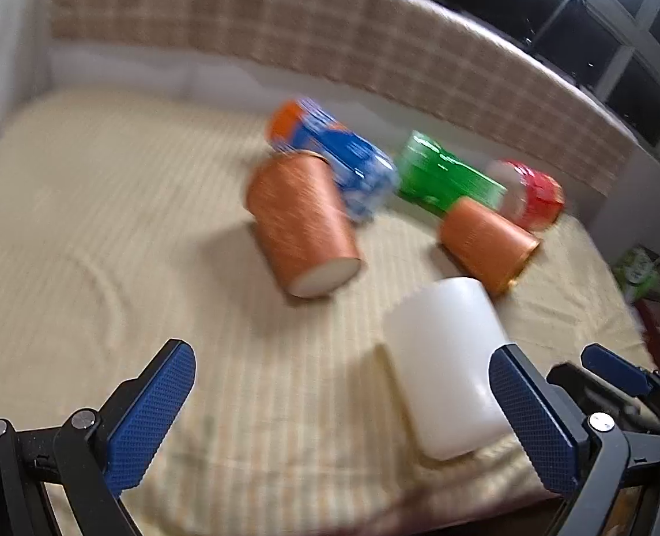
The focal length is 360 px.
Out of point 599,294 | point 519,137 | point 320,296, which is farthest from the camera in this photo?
point 519,137

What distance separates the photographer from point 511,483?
193mm

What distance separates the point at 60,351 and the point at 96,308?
0.126 feet

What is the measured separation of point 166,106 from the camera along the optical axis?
1.168ft

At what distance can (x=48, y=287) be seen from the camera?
0.183 meters

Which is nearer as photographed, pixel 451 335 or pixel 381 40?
pixel 451 335

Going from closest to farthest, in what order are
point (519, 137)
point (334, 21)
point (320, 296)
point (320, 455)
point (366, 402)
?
1. point (320, 455)
2. point (366, 402)
3. point (320, 296)
4. point (334, 21)
5. point (519, 137)

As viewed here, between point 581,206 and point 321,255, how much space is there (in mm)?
608

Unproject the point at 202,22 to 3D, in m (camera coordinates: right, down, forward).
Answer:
(-0.148, -0.275, 0.314)

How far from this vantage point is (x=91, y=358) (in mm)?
170

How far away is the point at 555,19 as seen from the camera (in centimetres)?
35.7

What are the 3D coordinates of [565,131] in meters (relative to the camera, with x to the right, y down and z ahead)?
(0.361, -0.204, 0.426)

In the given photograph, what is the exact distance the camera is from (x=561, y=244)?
42.7 cm

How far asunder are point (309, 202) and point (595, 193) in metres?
0.611

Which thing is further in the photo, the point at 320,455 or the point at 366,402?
the point at 366,402

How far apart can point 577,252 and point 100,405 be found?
57.4cm

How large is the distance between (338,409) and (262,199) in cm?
14.5

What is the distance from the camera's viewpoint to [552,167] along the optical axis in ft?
1.579

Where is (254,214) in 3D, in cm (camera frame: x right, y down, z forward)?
(-5.3, -3.8, 24.4)

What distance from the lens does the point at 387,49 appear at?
0.353m

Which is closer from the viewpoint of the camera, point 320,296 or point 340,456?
point 340,456

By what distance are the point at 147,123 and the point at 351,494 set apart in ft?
1.262

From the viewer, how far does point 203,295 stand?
225 mm
